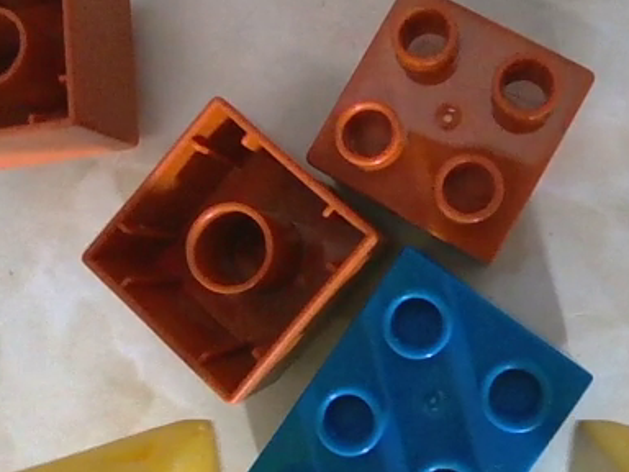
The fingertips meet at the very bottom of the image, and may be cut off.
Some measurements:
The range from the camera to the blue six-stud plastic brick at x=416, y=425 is 0.089 m.
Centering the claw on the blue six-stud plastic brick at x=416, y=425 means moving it 0.003 m to the right and 0.007 m up.
